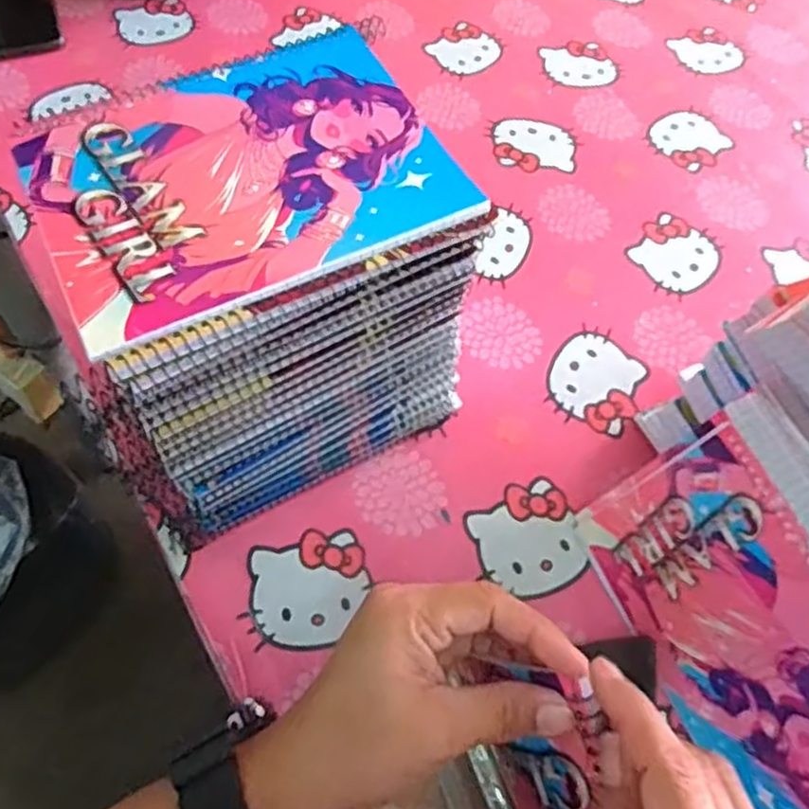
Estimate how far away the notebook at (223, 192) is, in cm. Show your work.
Opposite edges: (48, 253), (418, 113)
Real size ≈ 19.7 cm
Apparent size = sqrt((418 - 48)^2 + (253 - 113)^2) = 396 px
Focal length ≈ 730 px
Distance from the camera = focal length * real size / apparent size = 730 * 19.7 / 396 = 36.3 cm
